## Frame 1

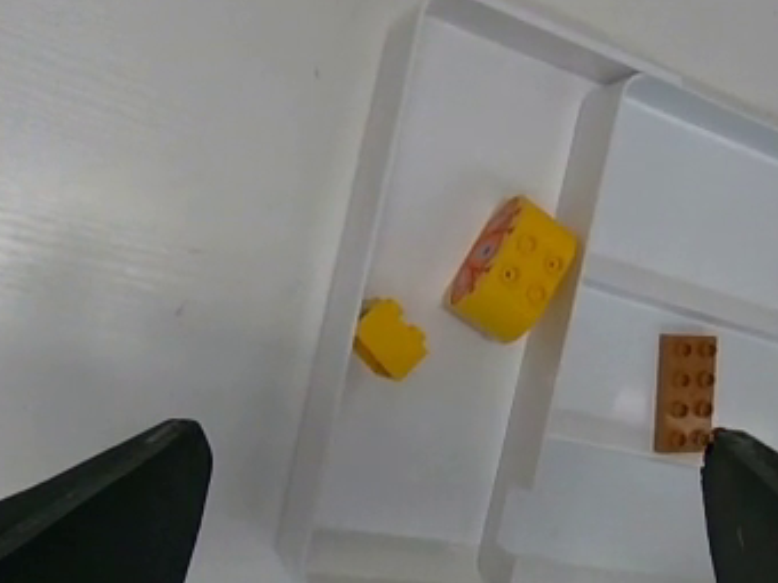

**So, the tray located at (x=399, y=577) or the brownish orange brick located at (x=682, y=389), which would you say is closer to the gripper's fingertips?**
the tray

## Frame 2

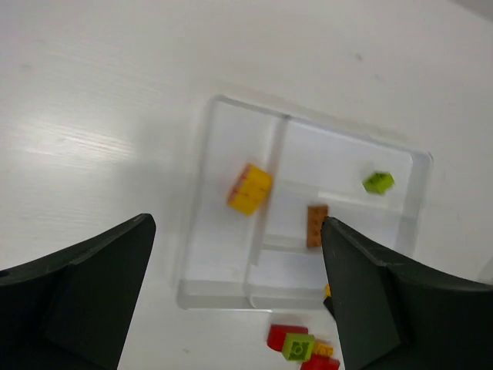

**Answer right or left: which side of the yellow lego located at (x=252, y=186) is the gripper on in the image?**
left

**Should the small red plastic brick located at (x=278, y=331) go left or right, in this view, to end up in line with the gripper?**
left

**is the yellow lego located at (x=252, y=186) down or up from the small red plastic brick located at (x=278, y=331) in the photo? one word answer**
up

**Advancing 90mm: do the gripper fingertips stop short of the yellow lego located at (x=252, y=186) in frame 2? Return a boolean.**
true

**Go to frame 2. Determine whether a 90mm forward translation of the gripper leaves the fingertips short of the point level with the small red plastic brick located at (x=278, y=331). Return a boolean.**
false

